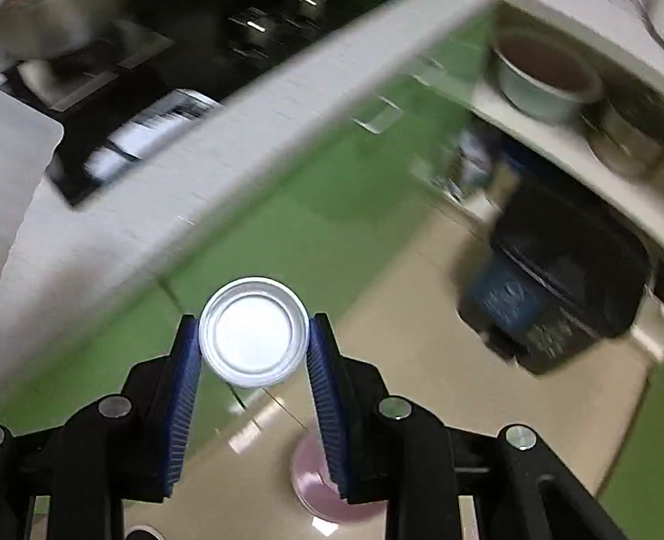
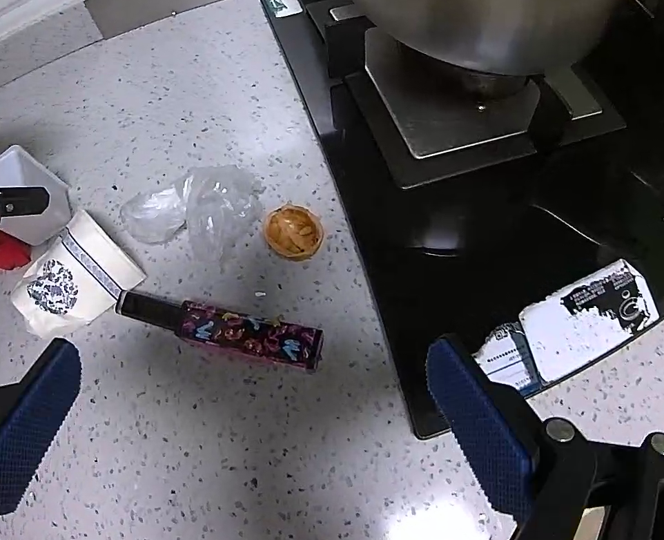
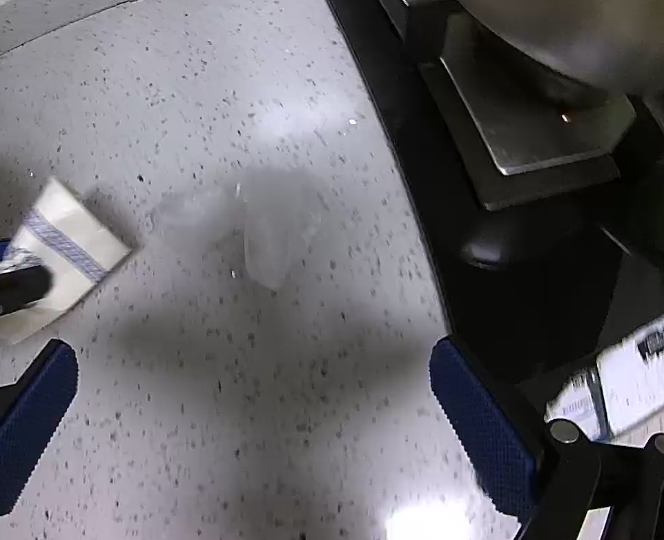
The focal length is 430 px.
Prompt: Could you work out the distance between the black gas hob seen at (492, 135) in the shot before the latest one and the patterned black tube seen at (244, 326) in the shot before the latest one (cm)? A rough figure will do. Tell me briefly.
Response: Close to 21 centimeters.

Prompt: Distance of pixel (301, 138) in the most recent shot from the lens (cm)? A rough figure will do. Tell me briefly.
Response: About 26 centimeters.

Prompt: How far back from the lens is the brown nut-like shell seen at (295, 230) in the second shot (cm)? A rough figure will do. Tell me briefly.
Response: Around 26 centimeters.

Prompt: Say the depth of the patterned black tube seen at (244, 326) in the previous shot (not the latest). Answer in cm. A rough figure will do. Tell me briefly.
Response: It's roughly 23 centimeters from the lens.

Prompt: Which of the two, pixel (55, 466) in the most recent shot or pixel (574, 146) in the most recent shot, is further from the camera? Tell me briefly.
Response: Pixel (574, 146) in the most recent shot, by depth.

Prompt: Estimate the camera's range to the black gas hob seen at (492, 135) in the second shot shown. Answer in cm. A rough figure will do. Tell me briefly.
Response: 28 centimeters or so.

